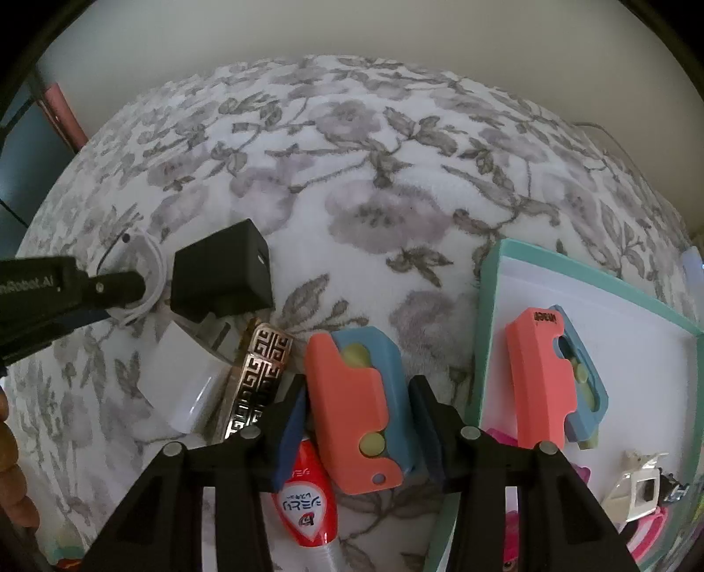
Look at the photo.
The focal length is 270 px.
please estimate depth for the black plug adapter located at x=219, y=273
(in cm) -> Approximately 11.7 cm.
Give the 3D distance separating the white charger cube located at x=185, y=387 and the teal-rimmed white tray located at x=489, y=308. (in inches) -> Roughly 5.6 in in a straight line.
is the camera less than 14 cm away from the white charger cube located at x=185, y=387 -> Yes.
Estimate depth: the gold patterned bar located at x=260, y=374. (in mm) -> 113 mm, roughly.
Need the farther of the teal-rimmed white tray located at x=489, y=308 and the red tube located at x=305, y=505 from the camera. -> The teal-rimmed white tray, I'd say.
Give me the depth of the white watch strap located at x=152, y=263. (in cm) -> That's 15.5 cm.
